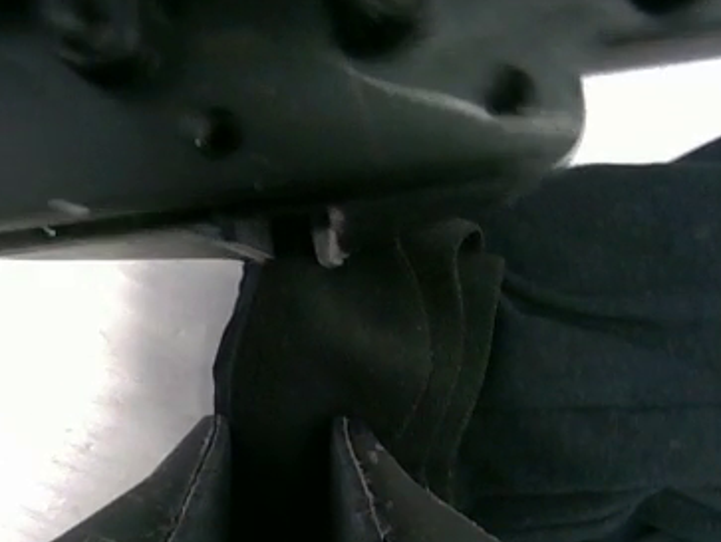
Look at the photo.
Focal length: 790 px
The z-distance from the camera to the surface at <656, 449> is 162 mm.
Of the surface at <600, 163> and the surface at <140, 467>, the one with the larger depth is the surface at <600, 163>.
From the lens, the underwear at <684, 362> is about 170 mm away.
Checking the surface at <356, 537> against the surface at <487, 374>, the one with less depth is the surface at <356, 537>.
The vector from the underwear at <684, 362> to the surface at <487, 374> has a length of 45 mm.
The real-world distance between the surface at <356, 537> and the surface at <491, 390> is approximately 76 mm.
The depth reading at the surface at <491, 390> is 156 mm.
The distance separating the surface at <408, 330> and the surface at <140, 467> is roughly 62 mm.
